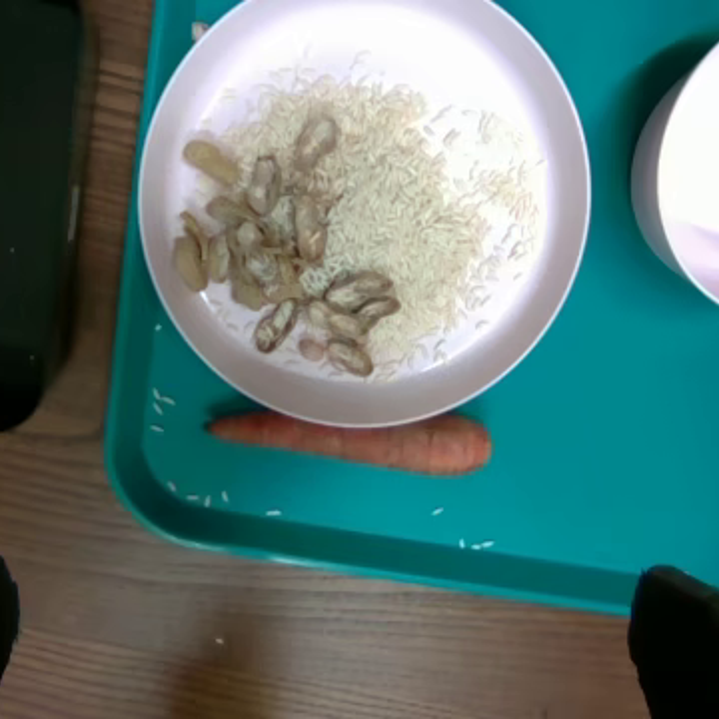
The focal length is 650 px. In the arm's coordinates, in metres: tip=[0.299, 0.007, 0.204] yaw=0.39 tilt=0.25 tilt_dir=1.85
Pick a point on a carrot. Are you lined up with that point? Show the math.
Carrot: at (440, 448)
Where the gripper would land: (310, 344)
Offset right in the picture ≈ 0.058 m
Offset up in the picture ≈ -0.043 m
Picture right, in the arm's axes = (cos(yaw), sin(yaw)) = (cos(0.39), sin(0.39)) = (0.925, 0.380)
Picture up, in the arm's axes = (-sin(yaw), cos(yaw)) = (-0.380, 0.925)
Move = offset right × picture right + offset up × picture up = 0.058 × (0.925, 0.380) + (-0.043) × (-0.380, 0.925) = (0.070, -0.018) m
New position = tip + move = (0.299, 0.007) + (0.070, -0.018) = (0.369, -0.011) m
Length of the move = √(0.070² + (-0.018)²) = 0.072 m
Lined up (within 0.02 m)? 0.072 ≥ 0.02, so no
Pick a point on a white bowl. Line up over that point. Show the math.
White bowl: at (446, 46)
Where the gripper would land: (310, 344)
Offset right in the picture ≈ 0.055 m
Offset up in the picture ≈ 0.126 m
Picture right, in the arm's axes = (cos(yaw), sin(yaw)) = (cos(0.39), sin(0.39)) = (0.925, 0.380)
Picture up, in the arm's axes = (-sin(yaw), cos(yaw)) = (-0.380, 0.925)
Move = offset right × picture right + offset up × picture up = 0.055 × (0.925, 0.380) + 0.126 × (-0.380, 0.925) = (0.003, 0.137) m
New position = tip + move = (0.299, 0.007) + (0.003, 0.137) = (0.302, 0.144) m
Length of the move = √(0.003² + 0.137²) = 0.137 m
Lined up before the move (within 0.02 m)? 0.137 ≥ 0.02, so no
